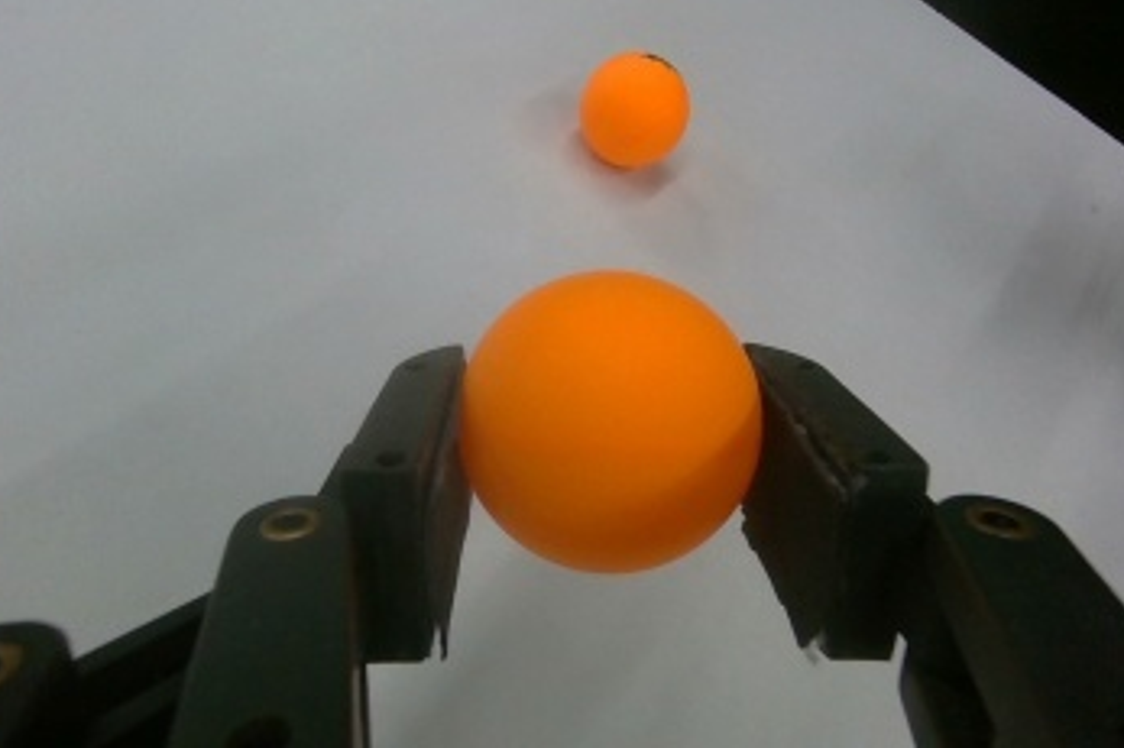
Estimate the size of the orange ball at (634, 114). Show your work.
Real size ≈ 3.8 cm
Endpoints: (634, 53), (634, 166)
Size in the image = 166 - 53 = 113 px
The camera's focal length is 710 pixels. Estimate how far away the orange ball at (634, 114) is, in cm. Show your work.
Distance from the camera = focal length * real size / size in the image = 710 * 3.8 / 113 = 23.9 cm
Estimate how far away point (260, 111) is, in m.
0.233
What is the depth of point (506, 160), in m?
0.255
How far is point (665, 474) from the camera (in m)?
0.070
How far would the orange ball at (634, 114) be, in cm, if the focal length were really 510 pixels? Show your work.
Distance from the camera = focal length * real size / size in the image = 510 * 3.8 / 113 = 17.2 cm
